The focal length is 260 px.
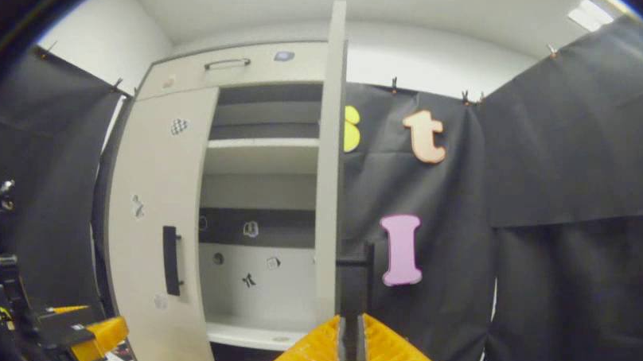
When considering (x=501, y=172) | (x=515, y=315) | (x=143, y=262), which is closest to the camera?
(x=143, y=262)

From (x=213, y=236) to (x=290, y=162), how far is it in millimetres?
377

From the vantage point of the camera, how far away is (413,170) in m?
1.002

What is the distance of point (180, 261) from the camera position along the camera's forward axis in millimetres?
409

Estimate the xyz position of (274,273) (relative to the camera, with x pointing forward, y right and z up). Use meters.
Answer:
(0.680, -0.142, -0.297)

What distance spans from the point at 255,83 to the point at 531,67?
1028 mm

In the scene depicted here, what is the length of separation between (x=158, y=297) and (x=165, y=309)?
31 mm

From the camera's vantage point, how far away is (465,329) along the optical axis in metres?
0.801

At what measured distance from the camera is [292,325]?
57.2cm

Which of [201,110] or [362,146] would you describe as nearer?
[201,110]

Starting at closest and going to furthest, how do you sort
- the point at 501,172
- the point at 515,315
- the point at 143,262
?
the point at 143,262 → the point at 515,315 → the point at 501,172

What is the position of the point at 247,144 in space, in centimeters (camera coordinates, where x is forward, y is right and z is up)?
(45.9, -13.7, 7.9)

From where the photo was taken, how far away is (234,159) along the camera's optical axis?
0.553 metres

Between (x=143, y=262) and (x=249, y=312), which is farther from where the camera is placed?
(x=249, y=312)

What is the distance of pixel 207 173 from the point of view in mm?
714

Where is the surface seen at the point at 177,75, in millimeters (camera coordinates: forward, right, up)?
(517, -362, 315)

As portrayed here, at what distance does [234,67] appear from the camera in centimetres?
51.2

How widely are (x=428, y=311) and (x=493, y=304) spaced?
0.321 meters

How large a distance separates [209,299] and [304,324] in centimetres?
32.3

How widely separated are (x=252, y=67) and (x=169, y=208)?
0.375 m

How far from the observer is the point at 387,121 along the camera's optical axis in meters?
1.087

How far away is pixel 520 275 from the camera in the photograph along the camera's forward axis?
0.675 meters

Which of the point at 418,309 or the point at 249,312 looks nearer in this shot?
the point at 249,312
